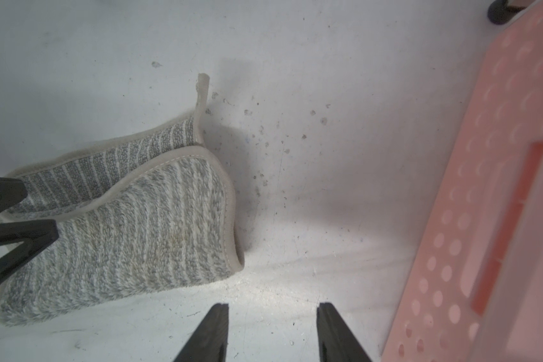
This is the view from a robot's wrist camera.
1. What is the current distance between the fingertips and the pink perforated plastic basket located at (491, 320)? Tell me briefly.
The pink perforated plastic basket is 8.7 centimetres away.
